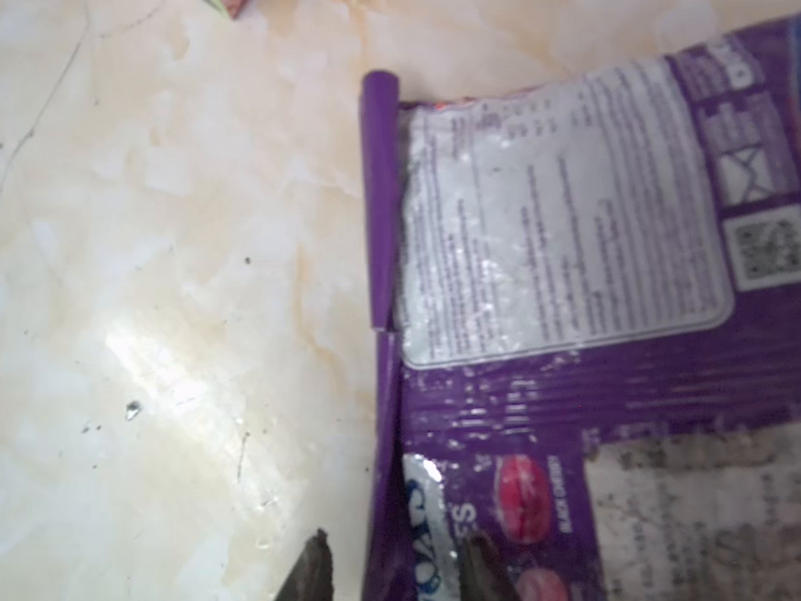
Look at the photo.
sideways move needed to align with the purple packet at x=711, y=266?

2.4 in right.

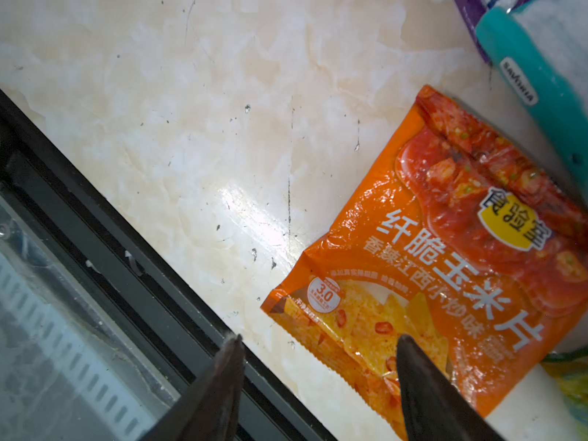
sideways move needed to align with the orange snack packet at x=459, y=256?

2.8 in right.

